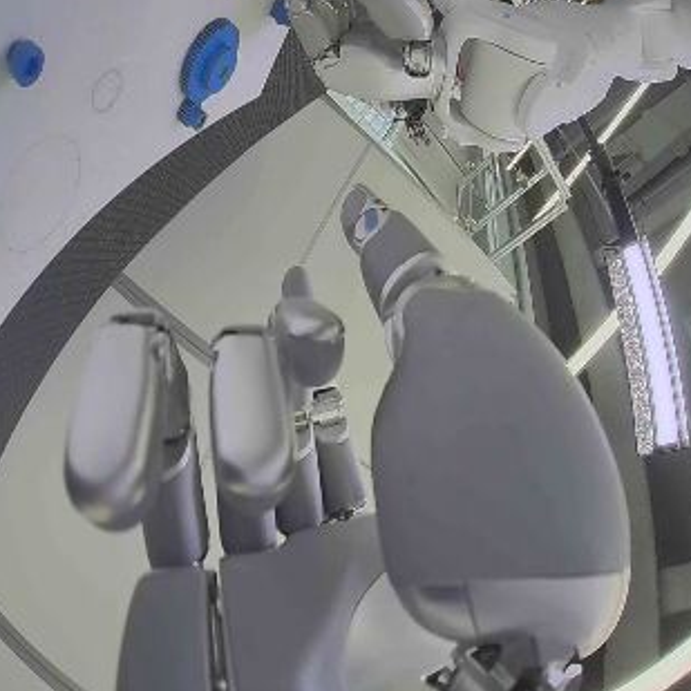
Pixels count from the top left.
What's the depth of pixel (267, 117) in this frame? The depth is 464 millimeters.
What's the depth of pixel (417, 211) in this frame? The depth is 1304 millimeters.
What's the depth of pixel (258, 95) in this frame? The depth is 356 millimeters.
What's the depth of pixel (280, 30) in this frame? The depth is 275 millimeters.
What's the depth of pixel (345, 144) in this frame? The depth is 1296 millimeters.
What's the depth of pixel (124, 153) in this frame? The depth is 184 millimeters.
